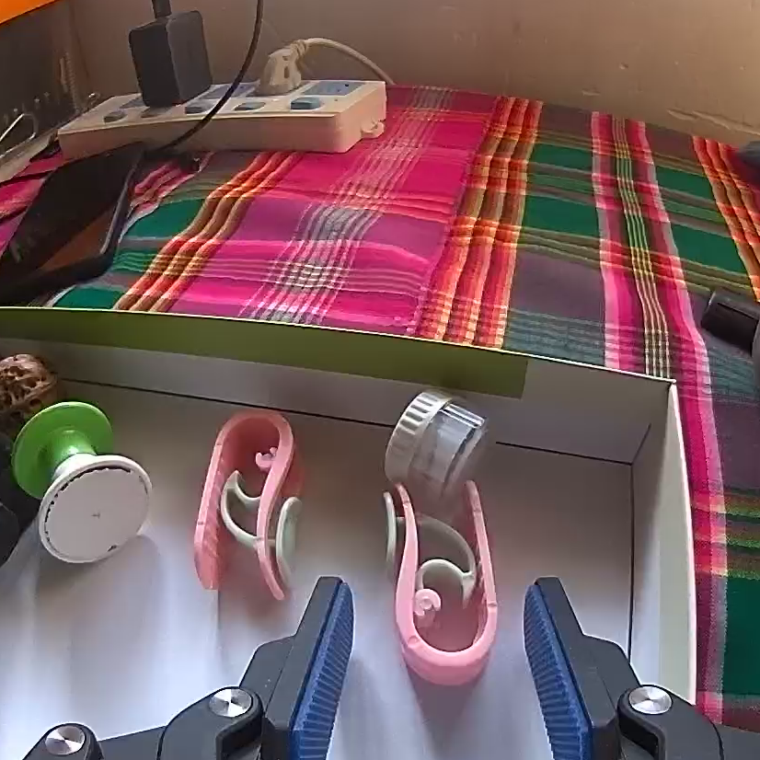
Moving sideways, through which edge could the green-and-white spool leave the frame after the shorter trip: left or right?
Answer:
left
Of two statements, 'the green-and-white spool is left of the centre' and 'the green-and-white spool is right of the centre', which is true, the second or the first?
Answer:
the first
